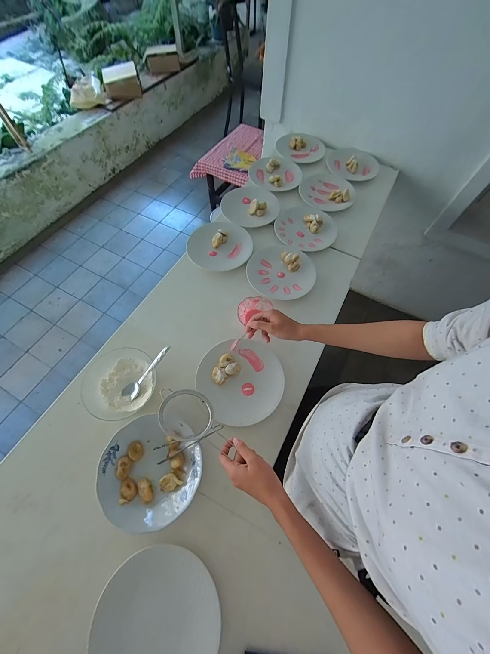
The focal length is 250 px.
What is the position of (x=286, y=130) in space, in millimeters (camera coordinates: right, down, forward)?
(188, -878, 1107)

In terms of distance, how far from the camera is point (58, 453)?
1.714ft

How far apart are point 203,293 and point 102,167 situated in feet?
6.75

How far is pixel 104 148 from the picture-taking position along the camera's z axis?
1.96 m

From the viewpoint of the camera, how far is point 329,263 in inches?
30.71

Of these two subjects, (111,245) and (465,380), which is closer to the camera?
(465,380)

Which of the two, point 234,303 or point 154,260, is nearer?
point 234,303

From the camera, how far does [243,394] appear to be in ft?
1.89

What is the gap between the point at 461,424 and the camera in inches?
8.23

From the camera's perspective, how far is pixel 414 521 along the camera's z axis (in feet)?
0.63

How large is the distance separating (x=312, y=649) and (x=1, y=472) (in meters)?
0.64

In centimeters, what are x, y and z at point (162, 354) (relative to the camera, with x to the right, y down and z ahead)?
(-18.5, 6.1, 55.5)

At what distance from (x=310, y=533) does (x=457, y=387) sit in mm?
269

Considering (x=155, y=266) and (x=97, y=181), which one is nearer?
(x=155, y=266)

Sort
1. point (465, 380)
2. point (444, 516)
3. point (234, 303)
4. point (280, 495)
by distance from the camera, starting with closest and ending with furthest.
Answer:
point (444, 516)
point (465, 380)
point (280, 495)
point (234, 303)

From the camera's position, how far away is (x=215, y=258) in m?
0.77

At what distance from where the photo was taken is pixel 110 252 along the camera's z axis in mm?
1741

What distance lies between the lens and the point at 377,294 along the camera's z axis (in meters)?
1.53

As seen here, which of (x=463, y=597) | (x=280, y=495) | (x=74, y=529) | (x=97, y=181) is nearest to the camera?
(x=463, y=597)

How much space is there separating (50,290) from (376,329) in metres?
1.88

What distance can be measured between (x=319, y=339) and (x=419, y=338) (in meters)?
0.16

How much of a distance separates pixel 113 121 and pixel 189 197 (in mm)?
771

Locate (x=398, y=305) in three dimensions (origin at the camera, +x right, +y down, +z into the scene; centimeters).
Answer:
(93.6, -13.3, 151.0)
